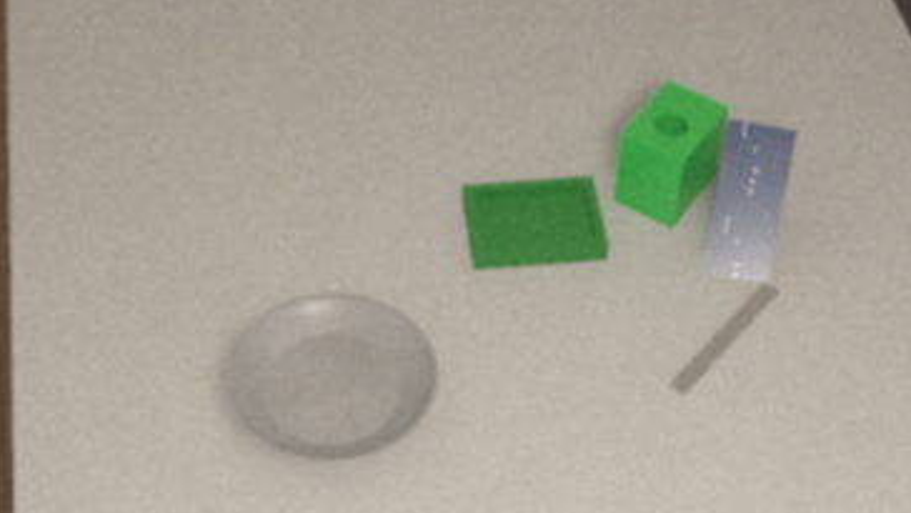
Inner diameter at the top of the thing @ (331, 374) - 0.14 m
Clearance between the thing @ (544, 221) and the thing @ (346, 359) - 0.07 m
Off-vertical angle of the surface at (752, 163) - 51°
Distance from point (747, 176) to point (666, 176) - 0.06 m
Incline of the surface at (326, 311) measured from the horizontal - 36°
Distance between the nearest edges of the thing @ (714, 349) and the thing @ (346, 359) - 0.16 m
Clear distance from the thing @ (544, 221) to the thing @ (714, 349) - 0.10 m
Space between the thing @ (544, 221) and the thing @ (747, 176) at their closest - 0.07 m
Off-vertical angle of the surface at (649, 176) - 0°
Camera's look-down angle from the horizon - 48°
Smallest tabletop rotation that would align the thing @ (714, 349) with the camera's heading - 38°
